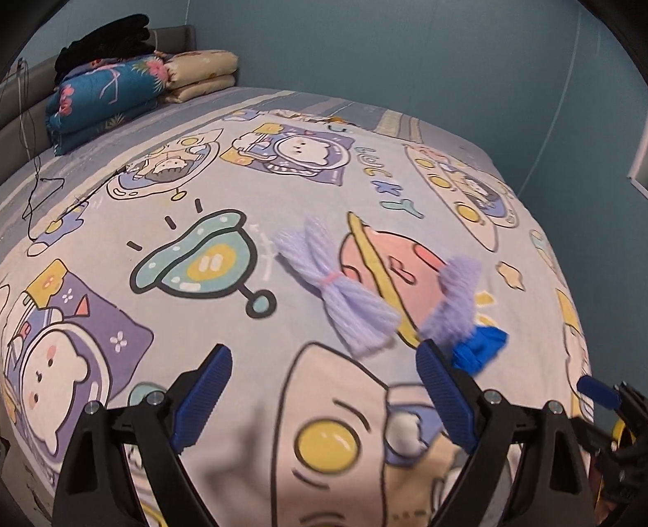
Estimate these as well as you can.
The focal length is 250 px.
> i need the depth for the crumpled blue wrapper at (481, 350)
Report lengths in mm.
In camera coordinates, the crumpled blue wrapper at (481, 350) has a depth of 188 mm.
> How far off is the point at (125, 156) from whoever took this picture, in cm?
From the lens, the point at (125, 156) is about 51.5 cm away.
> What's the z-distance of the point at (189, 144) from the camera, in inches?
The estimated depth of the point at (189, 144) from the camera is 18.0 in.
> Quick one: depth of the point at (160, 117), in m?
From the lens, the point at (160, 117) is about 0.806 m away.
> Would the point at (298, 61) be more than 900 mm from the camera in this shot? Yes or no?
yes
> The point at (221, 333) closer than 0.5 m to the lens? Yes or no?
yes
